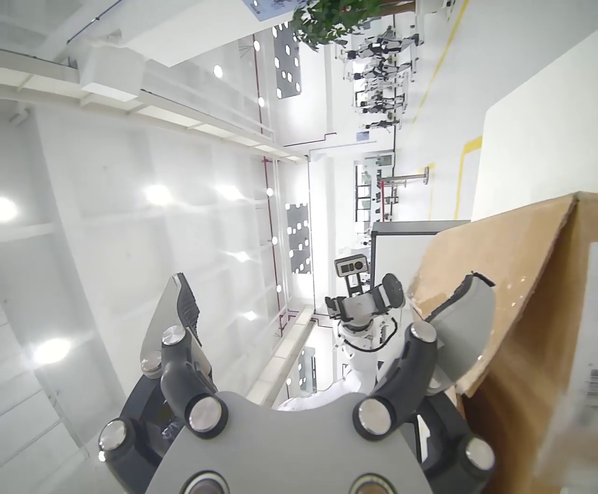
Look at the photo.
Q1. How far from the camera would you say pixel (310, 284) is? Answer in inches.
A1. The depth is 251.3 inches.

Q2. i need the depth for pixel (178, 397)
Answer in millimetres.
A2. It's about 67 millimetres away.

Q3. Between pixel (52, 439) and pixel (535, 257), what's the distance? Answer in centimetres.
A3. roughly 448.6 centimetres

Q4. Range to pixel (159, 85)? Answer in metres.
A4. Roughly 3.308 metres.

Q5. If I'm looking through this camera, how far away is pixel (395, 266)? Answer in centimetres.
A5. Roughly 97.3 centimetres from the viewpoint.

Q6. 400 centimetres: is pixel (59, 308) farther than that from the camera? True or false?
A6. false

